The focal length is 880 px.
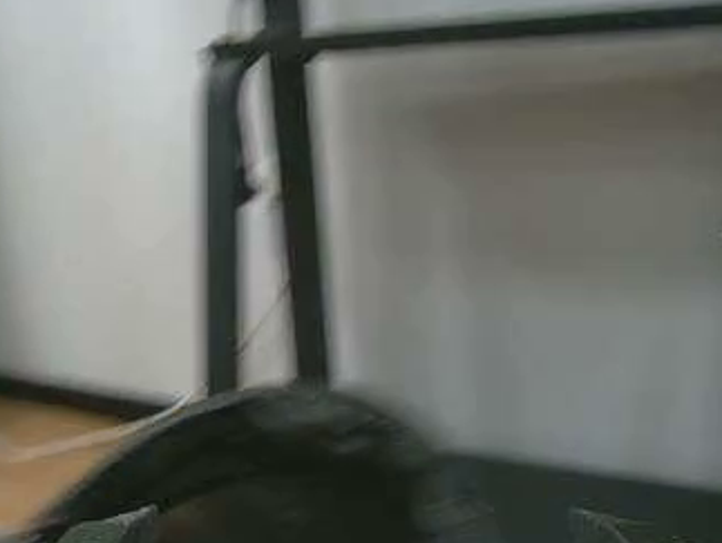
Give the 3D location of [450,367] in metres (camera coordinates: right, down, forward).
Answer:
(0.111, 0.121, 1.102)

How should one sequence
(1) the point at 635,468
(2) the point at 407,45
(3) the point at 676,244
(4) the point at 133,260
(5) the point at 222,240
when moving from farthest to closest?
(4) the point at 133,260 → (1) the point at 635,468 → (3) the point at 676,244 → (5) the point at 222,240 → (2) the point at 407,45

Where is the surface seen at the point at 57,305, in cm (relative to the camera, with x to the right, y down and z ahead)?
(-50.0, 5.5, 142.0)

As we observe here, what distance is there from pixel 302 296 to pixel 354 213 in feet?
0.513

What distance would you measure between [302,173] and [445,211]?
187mm

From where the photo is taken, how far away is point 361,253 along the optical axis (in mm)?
1121

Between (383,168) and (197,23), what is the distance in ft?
1.041

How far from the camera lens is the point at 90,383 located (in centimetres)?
143.7

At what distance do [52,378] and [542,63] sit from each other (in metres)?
0.979

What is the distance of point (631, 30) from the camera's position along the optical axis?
2.100 feet

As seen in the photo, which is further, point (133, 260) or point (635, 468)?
point (133, 260)

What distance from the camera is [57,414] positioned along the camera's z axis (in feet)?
4.802

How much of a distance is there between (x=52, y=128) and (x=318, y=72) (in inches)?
18.79

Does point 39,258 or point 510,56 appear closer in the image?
point 510,56

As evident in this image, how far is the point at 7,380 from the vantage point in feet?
5.018

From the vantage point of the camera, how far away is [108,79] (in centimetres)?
124.2

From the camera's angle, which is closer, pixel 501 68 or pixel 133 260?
pixel 501 68

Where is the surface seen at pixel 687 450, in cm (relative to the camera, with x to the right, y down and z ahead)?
(36.5, 20.1, 98.7)

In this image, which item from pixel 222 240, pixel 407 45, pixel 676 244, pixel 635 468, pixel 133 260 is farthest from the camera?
pixel 133 260

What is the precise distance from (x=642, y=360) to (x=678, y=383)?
0.044 meters

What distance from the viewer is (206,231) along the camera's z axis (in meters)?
0.858

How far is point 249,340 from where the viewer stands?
1239mm

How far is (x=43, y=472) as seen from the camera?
4.142 feet
